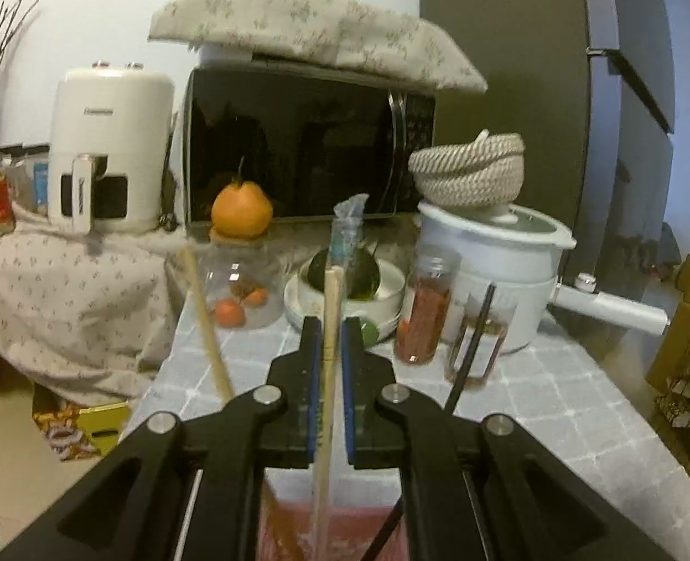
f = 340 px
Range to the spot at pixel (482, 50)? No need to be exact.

622mm.

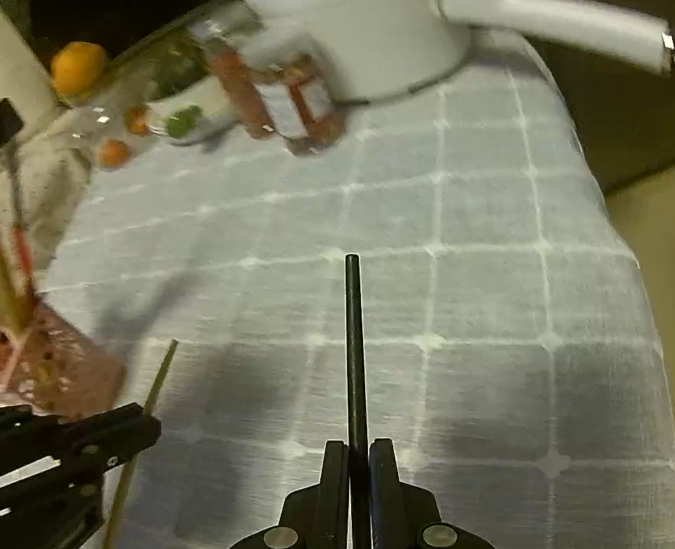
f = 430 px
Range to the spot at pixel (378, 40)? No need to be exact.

350mm.

